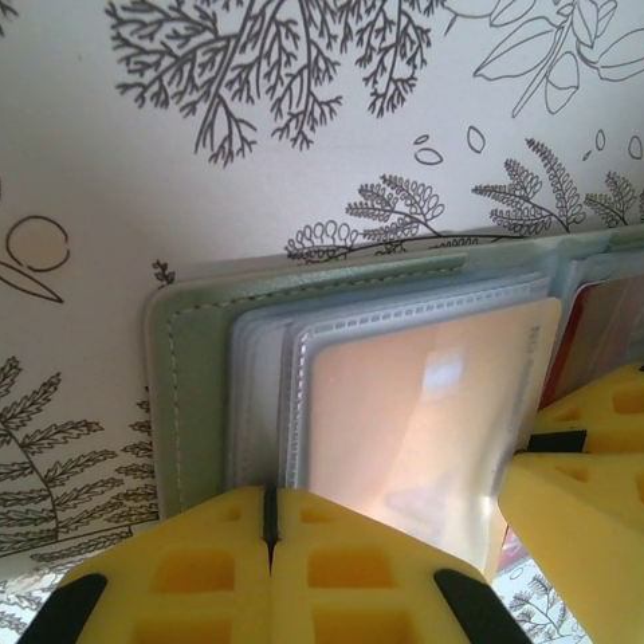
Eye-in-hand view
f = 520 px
Prompt: What vertical correction in the tool frame aligns the tool tip with the red card at (x=631, y=322) in centimetres?
Response: up 1.7 cm

Prompt: How far apart are the jaw tips and the pale orange card at (x=416, y=416) in centimetres?
Response: 3.2 cm

Prompt: Do we move right or left to line up with the red card at (x=631, y=322)?
Response: right

Prompt: In the left-right direction, how far is the holder at (x=185, y=403) from the fingers in centimetres?
Response: left 1.3 cm

Prompt: Depth estimate for the red card at (x=631, y=322), please. Give it in centimetres.
Response: 12.5 cm

Prompt: Where does the holder at (x=185, y=403) lie vertically with respect to the gripper's line of approach, according to the wrist camera in centimetres?
Response: up 2.4 cm

